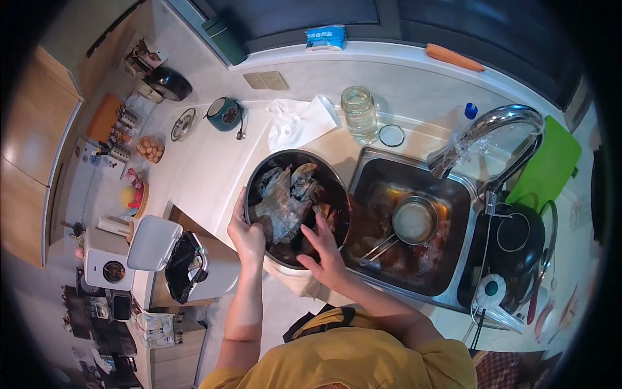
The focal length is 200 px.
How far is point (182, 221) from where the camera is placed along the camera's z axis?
103.1 centimetres

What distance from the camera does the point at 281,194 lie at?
41.1cm

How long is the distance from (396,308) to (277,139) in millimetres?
664

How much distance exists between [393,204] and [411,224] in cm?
11.4

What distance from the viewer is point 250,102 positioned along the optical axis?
2.758ft

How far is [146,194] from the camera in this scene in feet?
3.548

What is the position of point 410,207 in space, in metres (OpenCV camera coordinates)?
(0.427, 0.049, 0.723)

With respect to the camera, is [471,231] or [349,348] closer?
[349,348]

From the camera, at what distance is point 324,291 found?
50.4cm

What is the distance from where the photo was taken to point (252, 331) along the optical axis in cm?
31.7

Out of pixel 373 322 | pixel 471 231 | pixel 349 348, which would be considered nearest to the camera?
pixel 349 348

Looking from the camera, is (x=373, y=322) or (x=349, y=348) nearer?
(x=349, y=348)

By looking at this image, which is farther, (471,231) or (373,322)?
(471,231)

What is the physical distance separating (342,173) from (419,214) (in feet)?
1.323

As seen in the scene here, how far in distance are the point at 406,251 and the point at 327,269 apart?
0.449 meters

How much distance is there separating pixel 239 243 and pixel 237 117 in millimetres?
728

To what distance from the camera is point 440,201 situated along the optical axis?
0.648 meters

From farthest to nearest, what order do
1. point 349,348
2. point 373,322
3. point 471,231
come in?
point 471,231, point 373,322, point 349,348

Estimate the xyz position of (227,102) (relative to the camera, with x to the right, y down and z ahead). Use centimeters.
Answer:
(-35.1, -42.3, 78.8)

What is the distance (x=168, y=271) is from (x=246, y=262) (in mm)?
1028

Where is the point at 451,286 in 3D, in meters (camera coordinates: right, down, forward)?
(0.425, 0.261, 0.410)

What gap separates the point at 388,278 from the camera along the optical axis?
61.8 cm

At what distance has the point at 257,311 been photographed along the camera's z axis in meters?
0.332
